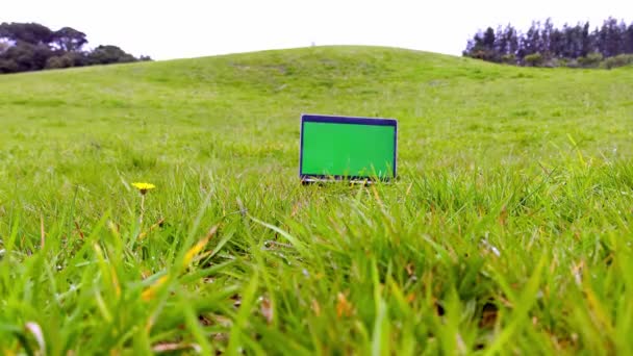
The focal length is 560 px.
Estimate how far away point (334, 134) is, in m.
2.02
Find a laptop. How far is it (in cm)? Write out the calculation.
Location: (347, 148)
Edge pixels: (300, 148), (397, 149)
Size in the image = √((397 − 300)² + (149 − 148)²) = 97 px
Actual size ≈ 35.0 cm
Distance = focal length × actual size / size in the image = 560 × 35.0 / 97 = 202.1 cm
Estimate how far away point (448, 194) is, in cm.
191.1
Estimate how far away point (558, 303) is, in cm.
173.0
